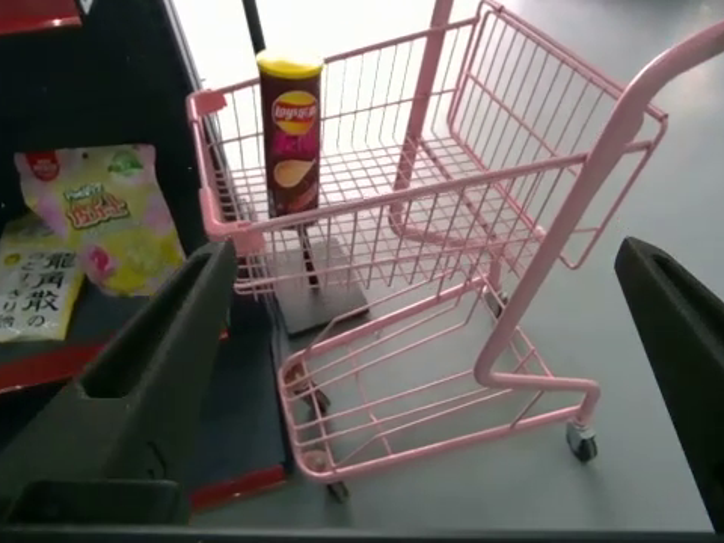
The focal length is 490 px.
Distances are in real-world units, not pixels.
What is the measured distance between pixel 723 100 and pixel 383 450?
2042mm

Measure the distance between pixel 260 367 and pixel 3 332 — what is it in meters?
0.494

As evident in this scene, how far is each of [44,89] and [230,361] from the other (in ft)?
1.977

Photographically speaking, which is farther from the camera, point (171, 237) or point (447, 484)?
point (447, 484)

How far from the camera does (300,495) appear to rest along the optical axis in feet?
3.289

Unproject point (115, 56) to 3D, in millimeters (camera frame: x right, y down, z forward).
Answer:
(-342, -298, 702)

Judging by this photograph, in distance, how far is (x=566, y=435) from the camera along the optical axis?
1.059 metres

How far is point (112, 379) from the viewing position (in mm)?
81

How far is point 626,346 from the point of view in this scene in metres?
1.212

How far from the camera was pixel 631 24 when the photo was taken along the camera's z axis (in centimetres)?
267.1

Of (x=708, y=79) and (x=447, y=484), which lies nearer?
(x=447, y=484)

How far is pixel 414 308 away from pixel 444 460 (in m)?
0.343

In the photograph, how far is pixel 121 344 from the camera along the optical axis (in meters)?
0.085

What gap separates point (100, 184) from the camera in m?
0.620

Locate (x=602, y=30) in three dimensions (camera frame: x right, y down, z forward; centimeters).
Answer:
(130.7, -130.9, 263.8)

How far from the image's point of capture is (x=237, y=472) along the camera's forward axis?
934 millimetres

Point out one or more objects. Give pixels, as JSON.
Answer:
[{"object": "cart", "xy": [539, 180]}]

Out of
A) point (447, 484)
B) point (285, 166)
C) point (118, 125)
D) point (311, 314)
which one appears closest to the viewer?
point (285, 166)
